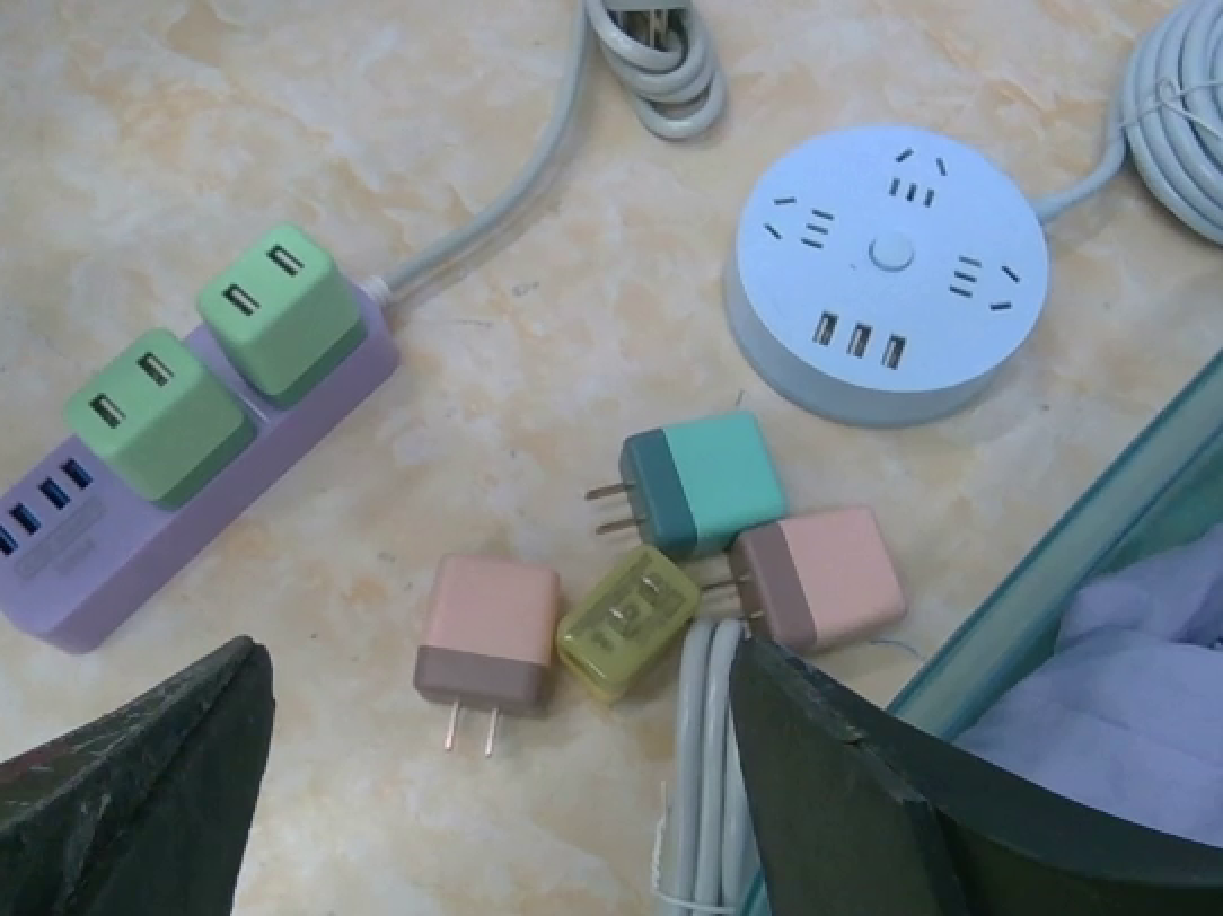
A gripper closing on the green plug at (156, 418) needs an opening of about 4.6 cm.
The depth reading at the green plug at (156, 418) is 27.6 cm.
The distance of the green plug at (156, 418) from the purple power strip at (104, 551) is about 6.1 cm.
